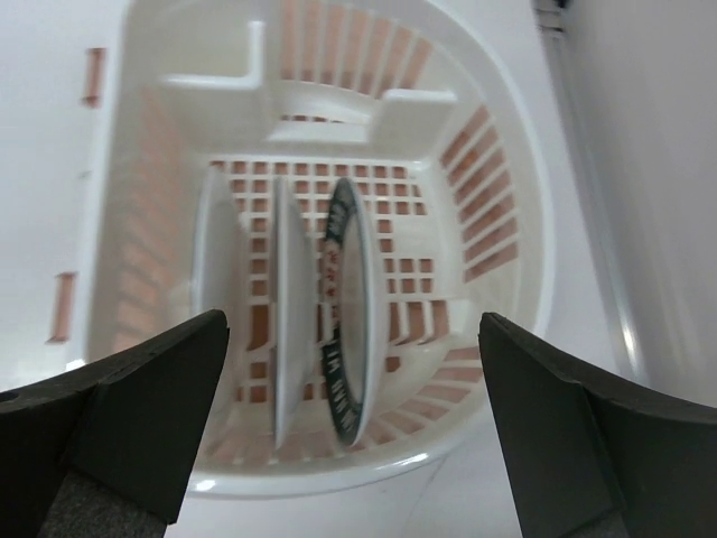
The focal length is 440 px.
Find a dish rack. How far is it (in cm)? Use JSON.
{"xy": [384, 95], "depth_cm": 41.1}
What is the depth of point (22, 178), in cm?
43.2
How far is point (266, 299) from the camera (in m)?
0.428
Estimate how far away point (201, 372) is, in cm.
12.7
